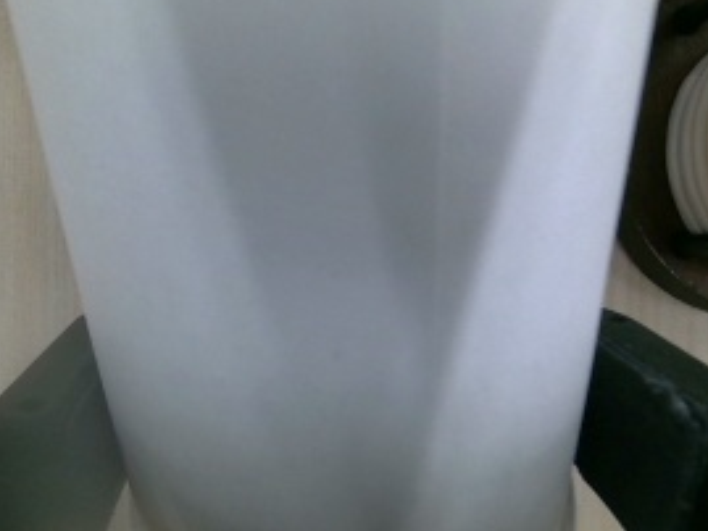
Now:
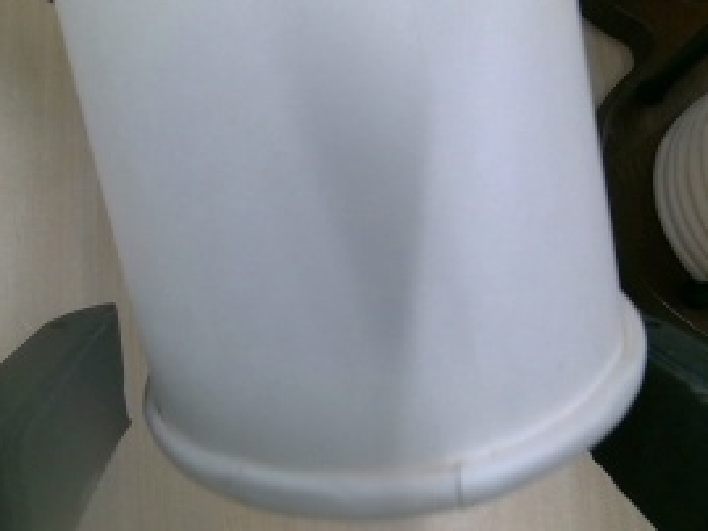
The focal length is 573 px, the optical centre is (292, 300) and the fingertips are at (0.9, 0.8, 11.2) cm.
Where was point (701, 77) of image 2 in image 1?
out of view
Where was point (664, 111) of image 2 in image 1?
[696, 43]
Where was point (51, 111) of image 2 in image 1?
out of view
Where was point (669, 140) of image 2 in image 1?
[696, 78]
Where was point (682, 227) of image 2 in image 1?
[688, 175]
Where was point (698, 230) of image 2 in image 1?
[704, 180]
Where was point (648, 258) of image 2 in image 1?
[646, 202]
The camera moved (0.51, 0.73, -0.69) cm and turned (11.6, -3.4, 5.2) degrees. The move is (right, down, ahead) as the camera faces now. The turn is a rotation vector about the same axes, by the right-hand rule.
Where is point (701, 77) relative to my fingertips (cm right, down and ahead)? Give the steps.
In image 1: out of view, so can't triangulate
Estimated depth ≈ 17.8 cm
Right of the camera = (x - centre x) × depth / focal length = (701 - 292) × 17.8 / 573 = 12.7 cm
Down from the camera = (y - centre y) × depth / focal length = (77 - 300) × 17.8 / 573 = -6.9 cm
Offset = (right, down, depth) - fingertips = (12.7, -6.9, 17.8) - (0.9, 0.8, 11.2) = (11.8, -7.7, 6.6) cm
Between the fingers? no
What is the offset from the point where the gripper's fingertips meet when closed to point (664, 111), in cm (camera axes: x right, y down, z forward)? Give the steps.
In image 1: (696, 43)
Lens distortion: small
With the camera's turn undone = (696, 43) rotated by (-11.6, 3.4, -5.2) degrees = (697, 130)
Parallax in x = 697 - 664 = 33 px
Pixels from centre = 697 - 292 = 405 px
Depth = (focal length × move right - pixels from centre × move ahead) / parallax = (573 × 0.51 - 405 × (-0.69)) / 33 = (292.23 - (-279.45)) / 33 = 571.68 / 33 = 17.3 cm
Right of the camera ≈ 11.4 cm
Down from the camera ≈ -5.8 cm
Offset = (right, down, depth) - fingertips = (11.4, -5.8, 17.3) - (0.9, 0.8, 11.2) = (10.5, -6.6, 6.1) cm
Between the fingers? no
